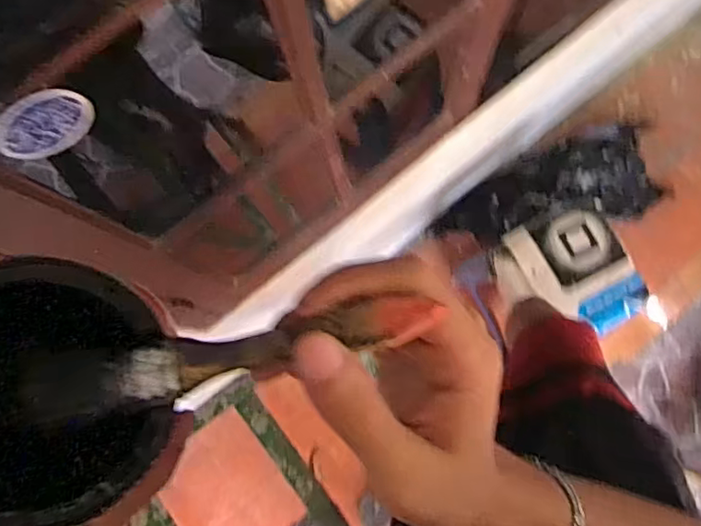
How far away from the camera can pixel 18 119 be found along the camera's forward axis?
410 millimetres

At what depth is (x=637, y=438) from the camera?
573 mm

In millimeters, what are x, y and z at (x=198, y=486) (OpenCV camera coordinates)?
(-471, 705, 1922)

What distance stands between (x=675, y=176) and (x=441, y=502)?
2.092 metres

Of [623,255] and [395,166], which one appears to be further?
[623,255]

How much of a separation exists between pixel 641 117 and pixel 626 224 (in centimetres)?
37.8

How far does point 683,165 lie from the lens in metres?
1.969

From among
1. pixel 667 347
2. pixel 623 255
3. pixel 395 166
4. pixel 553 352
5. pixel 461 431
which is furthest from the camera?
pixel 667 347

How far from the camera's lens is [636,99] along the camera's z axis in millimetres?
2011

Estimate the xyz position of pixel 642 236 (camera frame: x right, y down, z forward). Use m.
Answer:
(0.992, -0.090, 1.978)

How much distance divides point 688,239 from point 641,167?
28.8 cm

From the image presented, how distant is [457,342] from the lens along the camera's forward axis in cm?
20.9

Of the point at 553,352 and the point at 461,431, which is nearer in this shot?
the point at 461,431

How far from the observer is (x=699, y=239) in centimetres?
194.3

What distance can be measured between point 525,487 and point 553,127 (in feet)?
6.207

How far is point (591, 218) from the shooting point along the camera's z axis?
4.723ft

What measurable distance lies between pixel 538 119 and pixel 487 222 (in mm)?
366

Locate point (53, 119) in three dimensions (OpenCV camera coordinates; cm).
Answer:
(-20.7, -10.1, 43.1)

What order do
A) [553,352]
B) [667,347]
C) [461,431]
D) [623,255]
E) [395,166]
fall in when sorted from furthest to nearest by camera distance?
[667,347] → [623,255] → [395,166] → [553,352] → [461,431]

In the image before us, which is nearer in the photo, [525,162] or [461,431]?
[461,431]

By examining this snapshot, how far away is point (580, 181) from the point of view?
1.986m

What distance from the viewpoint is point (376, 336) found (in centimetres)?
20.1

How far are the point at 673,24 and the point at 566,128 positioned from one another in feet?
1.700
